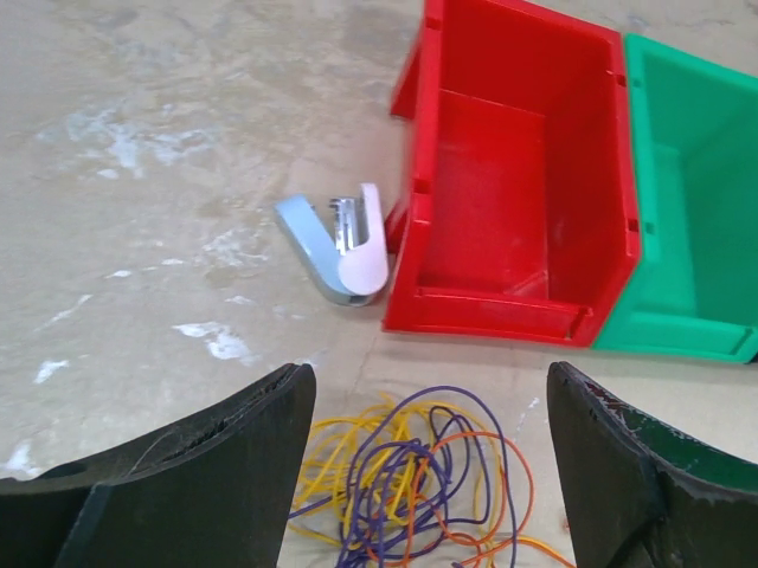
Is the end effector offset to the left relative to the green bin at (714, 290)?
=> yep
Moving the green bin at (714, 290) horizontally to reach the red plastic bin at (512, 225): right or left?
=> left
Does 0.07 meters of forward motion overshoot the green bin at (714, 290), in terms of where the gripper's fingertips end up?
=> nope
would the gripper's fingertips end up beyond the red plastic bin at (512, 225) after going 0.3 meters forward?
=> yep
